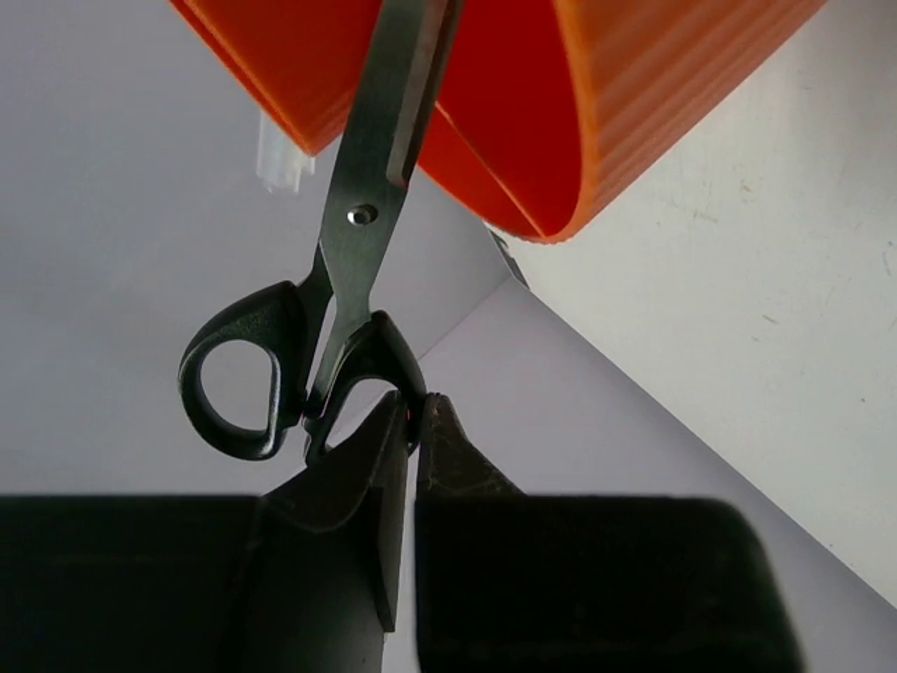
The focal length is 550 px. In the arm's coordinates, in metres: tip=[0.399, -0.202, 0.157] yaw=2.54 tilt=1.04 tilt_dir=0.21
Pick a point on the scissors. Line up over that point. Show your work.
Scissors: pixel (278, 318)
Where the gripper would land: (809, 72)
Offset right in the image ≈ -0.039 m
Offset up in the image ≈ 0.014 m (measured parallel to the ground, though from here the point appears below the landing spot)
Image right, in the arm's axes = (cos(yaw), sin(yaw)) = (cos(2.54), sin(2.54)) = (-0.824, 0.566)
Image up, in the arm's axes = (-sin(yaw), cos(yaw)) = (-0.566, -0.824)
Move = offset right * image right + offset up * image up = -0.039 * (-0.824, 0.566) + 0.014 * (-0.566, -0.824) = (0.024, -0.034) m
New position = tip + move = (0.399, -0.202) + (0.024, -0.034) = (0.423, -0.236) m
Distance to move = sqrt(0.024^2 + (-0.034)^2) = 0.042 m
Lined up before the move (within 0.02 m)? 0.042 >= 0.02, so no
